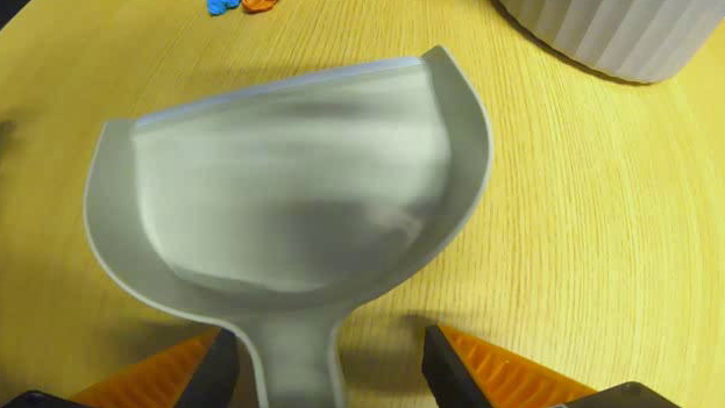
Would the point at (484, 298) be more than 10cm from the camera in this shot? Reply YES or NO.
YES

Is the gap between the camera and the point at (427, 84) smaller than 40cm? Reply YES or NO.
YES

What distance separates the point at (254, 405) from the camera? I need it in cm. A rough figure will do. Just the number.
14

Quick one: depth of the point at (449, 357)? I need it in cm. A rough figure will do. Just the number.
12

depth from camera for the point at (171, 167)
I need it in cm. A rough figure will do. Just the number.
19

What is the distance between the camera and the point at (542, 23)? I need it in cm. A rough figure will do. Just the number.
20

